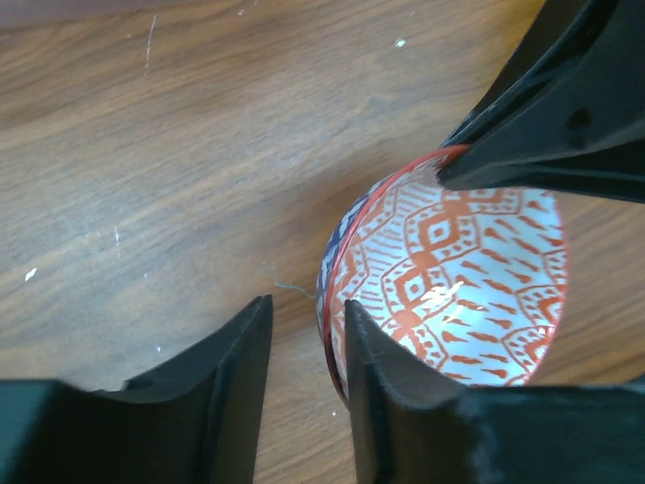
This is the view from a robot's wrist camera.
camera-to-point at (317, 381) distance:
259 mm
straight-line distance the point at (57, 339) to the point at (423, 289):
221 mm
front-most of the point at (190, 444), the point at (122, 328):
the point at (190, 444)
the point at (491, 158) z distance from camera:
121 mm
